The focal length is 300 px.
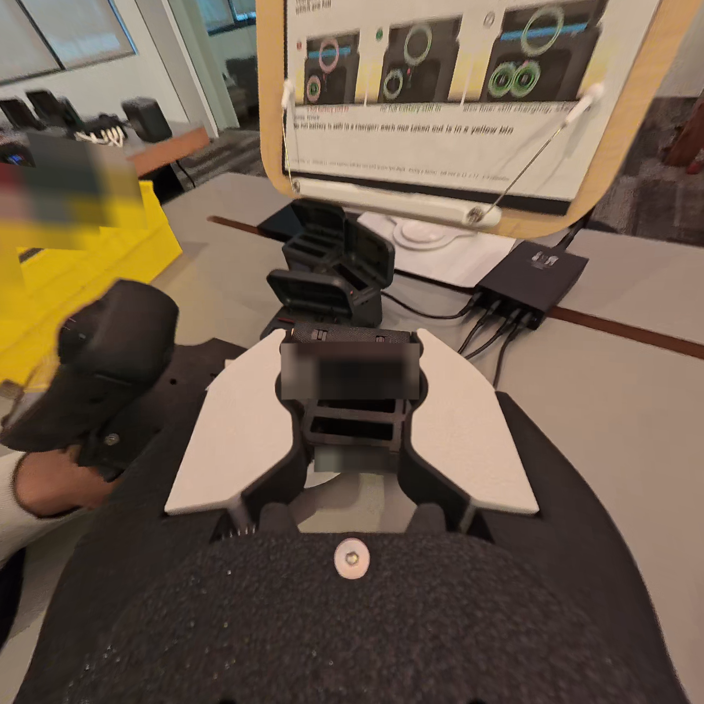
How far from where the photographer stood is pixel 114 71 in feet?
9.42

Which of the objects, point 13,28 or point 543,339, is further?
point 13,28

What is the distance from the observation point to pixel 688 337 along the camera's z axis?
26.2 cm

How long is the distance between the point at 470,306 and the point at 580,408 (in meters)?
0.13

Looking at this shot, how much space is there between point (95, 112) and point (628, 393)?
4419mm

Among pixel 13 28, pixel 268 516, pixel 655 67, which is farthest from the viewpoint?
pixel 13 28

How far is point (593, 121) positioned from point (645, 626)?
0.877 feet

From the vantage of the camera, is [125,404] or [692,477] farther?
[692,477]

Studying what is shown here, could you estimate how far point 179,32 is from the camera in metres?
2.91

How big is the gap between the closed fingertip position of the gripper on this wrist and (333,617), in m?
0.11

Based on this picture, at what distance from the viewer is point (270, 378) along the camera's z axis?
0.10 m

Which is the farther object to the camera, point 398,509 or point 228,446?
point 398,509

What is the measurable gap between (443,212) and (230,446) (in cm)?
24.3

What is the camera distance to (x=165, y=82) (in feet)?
10.52

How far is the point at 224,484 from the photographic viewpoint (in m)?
0.07

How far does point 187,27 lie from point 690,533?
476.5 centimetres

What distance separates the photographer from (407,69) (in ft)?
0.78

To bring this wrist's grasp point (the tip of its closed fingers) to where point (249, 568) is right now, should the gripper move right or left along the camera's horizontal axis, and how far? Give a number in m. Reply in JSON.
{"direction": "left", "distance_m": 0.017}

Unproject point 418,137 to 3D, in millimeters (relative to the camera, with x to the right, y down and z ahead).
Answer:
(56, -180, 249)

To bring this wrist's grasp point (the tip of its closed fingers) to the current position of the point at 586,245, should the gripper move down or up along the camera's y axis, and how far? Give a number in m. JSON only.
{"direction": "up", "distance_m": 0.120}

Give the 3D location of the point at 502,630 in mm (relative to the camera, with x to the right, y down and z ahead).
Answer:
(21, 40, 42)

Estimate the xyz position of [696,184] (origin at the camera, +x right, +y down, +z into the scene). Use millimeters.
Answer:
(1854, -901, 1590)

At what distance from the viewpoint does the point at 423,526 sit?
0.187 ft

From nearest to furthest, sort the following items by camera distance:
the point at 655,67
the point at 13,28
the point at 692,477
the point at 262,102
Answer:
the point at 655,67
the point at 692,477
the point at 262,102
the point at 13,28

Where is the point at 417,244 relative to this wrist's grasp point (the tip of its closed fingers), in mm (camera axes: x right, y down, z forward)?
(86, -134, 247)

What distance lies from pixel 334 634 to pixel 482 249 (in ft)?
1.34

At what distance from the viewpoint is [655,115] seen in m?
2.23
